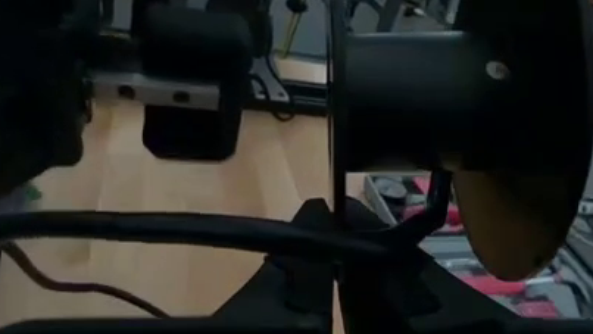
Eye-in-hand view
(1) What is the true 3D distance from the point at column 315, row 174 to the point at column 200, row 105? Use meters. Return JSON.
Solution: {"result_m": 0.420}
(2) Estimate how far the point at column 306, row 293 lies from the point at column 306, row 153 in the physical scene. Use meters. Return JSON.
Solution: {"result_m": 0.560}
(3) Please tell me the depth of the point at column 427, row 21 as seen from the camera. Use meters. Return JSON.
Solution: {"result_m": 3.815}
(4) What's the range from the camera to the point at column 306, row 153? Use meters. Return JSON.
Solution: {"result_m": 0.624}
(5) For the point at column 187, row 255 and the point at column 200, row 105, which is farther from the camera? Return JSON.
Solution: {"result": "point at column 187, row 255"}
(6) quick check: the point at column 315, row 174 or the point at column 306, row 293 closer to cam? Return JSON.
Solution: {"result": "point at column 306, row 293"}
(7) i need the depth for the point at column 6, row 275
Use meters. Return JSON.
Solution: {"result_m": 0.384}
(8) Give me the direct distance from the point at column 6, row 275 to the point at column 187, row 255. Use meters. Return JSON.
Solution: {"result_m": 0.147}
